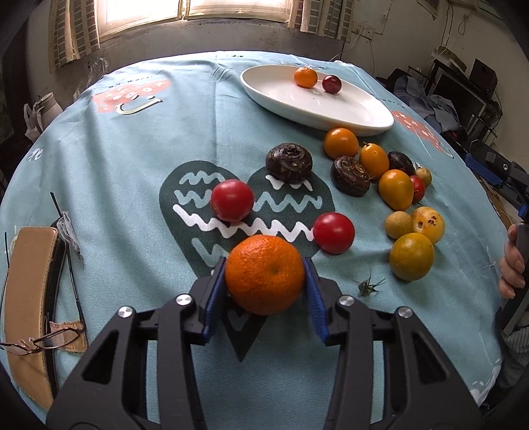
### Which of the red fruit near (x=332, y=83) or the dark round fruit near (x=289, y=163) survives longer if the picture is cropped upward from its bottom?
the red fruit

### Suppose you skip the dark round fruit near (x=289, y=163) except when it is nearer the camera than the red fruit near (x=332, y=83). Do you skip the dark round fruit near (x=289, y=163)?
no

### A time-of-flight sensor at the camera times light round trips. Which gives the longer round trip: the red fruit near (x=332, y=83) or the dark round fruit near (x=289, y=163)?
the red fruit

